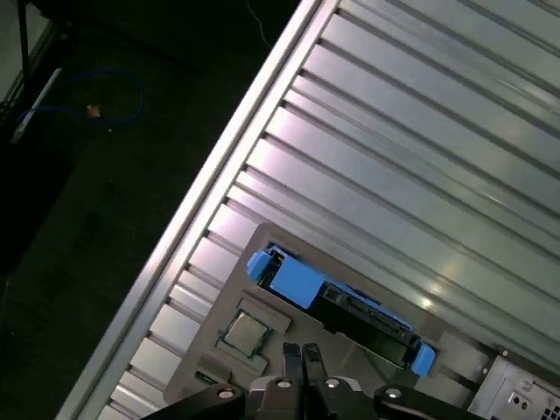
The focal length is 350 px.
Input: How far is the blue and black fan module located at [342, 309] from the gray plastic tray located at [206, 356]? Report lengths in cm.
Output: 20 cm.
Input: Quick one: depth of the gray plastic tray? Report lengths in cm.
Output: 34 cm.
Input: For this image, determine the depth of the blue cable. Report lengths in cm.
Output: 117 cm.
